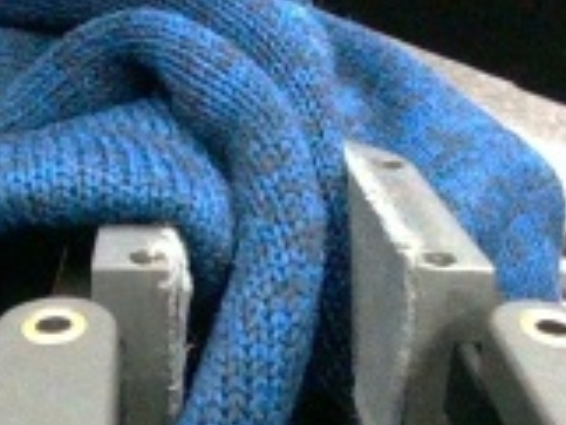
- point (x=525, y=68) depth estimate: 102.9 centimeters
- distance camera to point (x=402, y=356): 8.3 centimeters
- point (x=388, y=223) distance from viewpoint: 8.7 centimeters
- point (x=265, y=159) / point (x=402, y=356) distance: 2.6 centimeters
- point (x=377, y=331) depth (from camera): 8.8 centimeters
